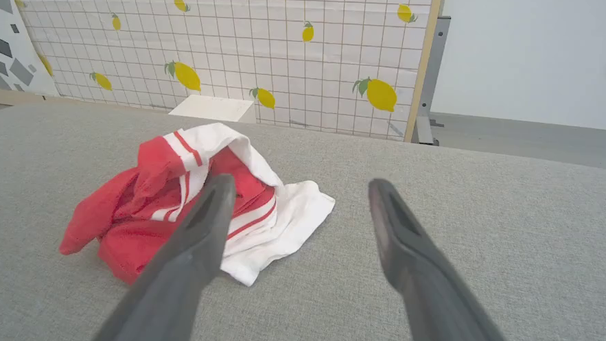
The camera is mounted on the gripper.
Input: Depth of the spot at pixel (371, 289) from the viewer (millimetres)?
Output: 272 millimetres
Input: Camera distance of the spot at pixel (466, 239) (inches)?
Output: 12.3 inches
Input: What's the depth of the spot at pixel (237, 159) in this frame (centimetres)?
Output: 27.5 centimetres
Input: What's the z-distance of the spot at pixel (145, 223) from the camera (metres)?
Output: 0.255 metres
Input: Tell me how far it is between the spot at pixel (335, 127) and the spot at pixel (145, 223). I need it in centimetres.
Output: 80.2 centimetres
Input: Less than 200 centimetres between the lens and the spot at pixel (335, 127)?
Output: yep
